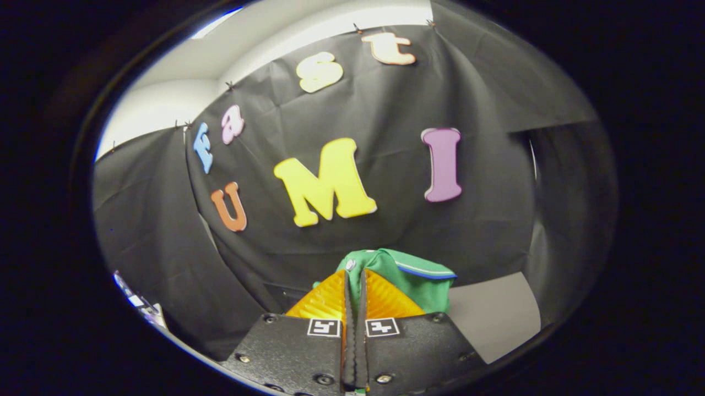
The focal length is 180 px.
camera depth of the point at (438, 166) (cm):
55.3
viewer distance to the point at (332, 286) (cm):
10.9
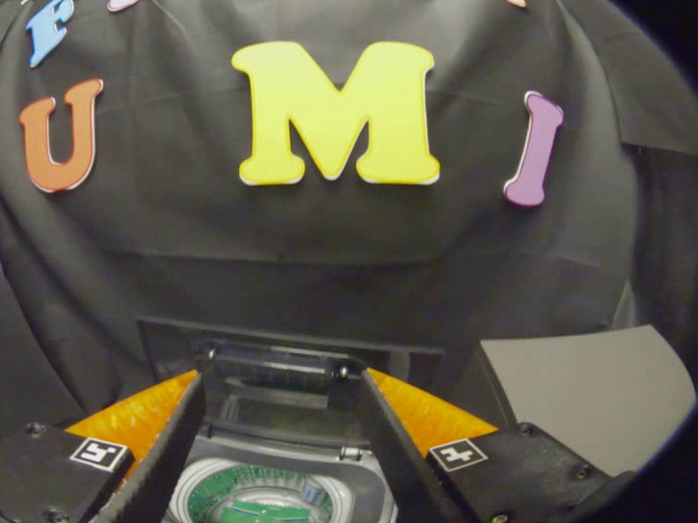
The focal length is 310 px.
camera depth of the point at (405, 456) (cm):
8.1
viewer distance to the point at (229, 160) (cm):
51.3
